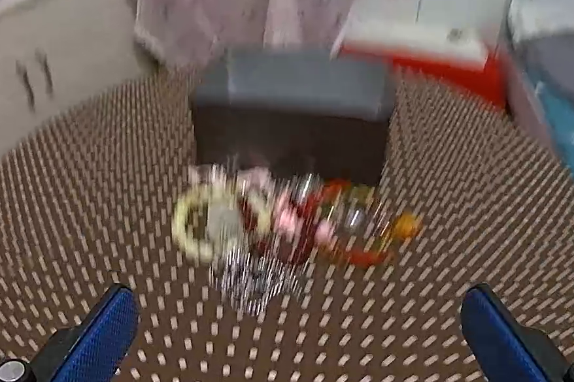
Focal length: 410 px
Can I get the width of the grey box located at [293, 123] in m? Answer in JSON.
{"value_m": 0.14}
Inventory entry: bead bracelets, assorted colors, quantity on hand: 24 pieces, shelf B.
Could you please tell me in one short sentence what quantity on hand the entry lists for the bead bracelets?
The entry lists 24 pieces on hand.
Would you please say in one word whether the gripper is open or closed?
Open
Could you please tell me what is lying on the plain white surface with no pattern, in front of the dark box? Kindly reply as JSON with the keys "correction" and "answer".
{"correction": "The surface is not plain white; it is brown with a pattern of light dashes.", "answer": "a pile of colorful jewelry-like items"}
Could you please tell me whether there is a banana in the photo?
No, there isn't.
